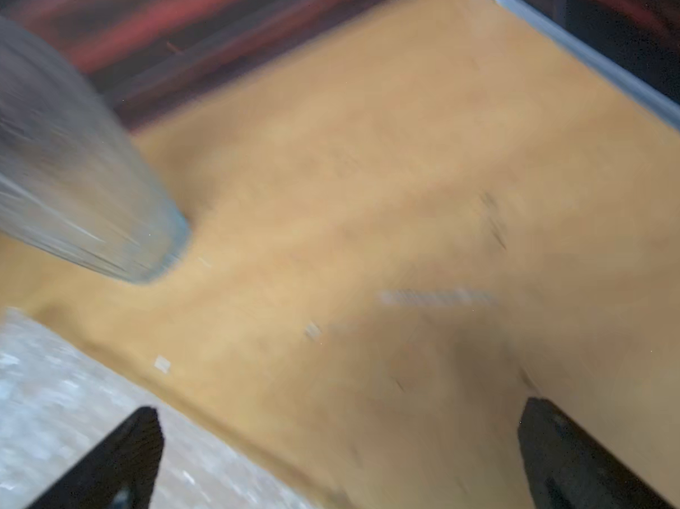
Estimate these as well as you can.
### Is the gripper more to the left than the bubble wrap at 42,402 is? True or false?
false

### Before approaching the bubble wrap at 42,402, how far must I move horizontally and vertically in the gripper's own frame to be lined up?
left: 213 mm, then down: 152 mm

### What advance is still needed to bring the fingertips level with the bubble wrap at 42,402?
approximately 122 mm

